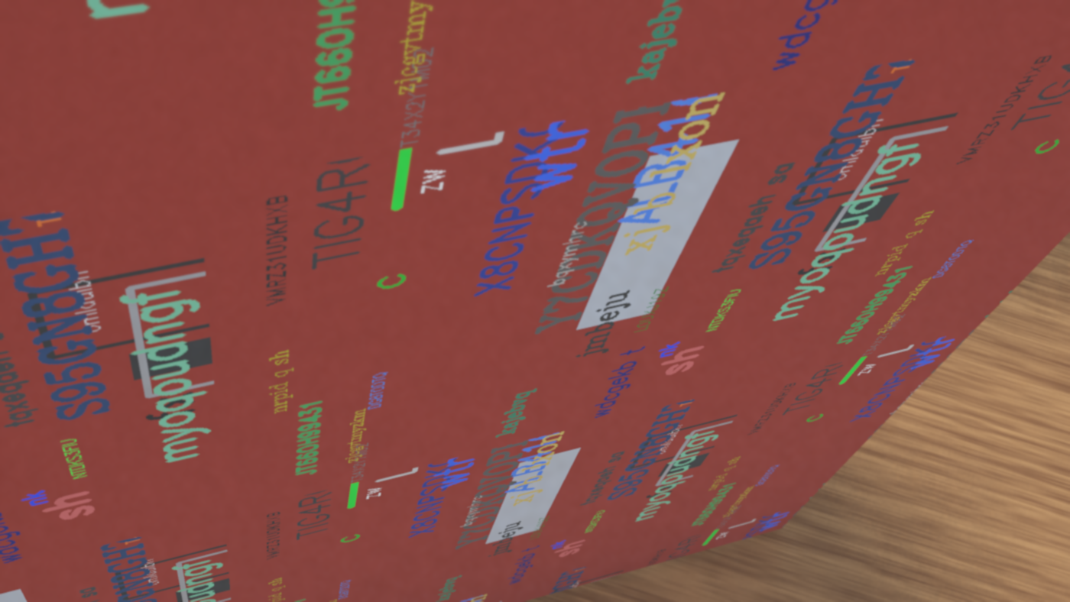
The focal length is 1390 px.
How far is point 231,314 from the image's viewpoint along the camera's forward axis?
0.164 metres

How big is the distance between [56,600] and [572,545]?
0.117 metres

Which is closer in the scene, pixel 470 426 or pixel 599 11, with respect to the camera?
pixel 599 11

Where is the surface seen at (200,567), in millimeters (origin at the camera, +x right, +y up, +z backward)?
(-58, -46, -240)

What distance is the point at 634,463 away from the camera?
10.57 inches

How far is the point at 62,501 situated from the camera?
0.643 ft

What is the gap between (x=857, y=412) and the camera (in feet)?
0.943

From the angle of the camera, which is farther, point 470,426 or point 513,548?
point 513,548

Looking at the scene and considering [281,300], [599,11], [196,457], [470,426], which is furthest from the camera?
[470,426]

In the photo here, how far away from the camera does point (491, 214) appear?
0.533 feet

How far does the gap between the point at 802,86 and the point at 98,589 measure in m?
0.147

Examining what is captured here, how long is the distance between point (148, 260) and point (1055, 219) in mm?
148

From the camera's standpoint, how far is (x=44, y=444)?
0.584ft

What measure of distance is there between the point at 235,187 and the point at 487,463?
11.0 centimetres

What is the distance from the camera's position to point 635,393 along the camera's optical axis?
233 mm

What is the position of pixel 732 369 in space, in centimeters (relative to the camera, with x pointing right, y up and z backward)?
(3.4, -1.2, -23.8)

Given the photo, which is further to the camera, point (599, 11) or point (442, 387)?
point (442, 387)

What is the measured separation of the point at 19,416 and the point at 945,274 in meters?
0.146

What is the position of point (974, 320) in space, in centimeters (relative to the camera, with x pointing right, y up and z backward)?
(8.2, -0.4, -25.8)

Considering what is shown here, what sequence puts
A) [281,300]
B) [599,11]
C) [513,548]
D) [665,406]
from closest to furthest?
[599,11] < [281,300] < [665,406] < [513,548]

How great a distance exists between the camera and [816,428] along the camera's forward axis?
0.289 m

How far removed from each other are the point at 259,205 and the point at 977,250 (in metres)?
0.129

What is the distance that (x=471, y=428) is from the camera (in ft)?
0.732
